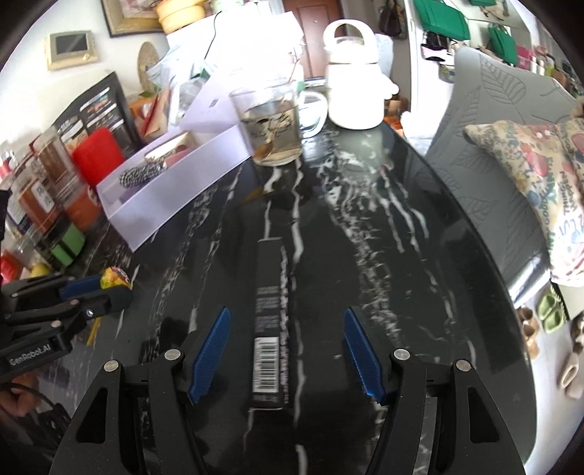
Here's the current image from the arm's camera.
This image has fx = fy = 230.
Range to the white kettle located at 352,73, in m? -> 0.250 m
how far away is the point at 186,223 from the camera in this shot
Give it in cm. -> 25.0 cm
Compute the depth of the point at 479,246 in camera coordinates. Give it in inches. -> 6.1 in
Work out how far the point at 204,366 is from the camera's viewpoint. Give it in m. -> 0.076 m
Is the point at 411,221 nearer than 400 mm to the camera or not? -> yes
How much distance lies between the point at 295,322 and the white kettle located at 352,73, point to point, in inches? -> 13.5 in
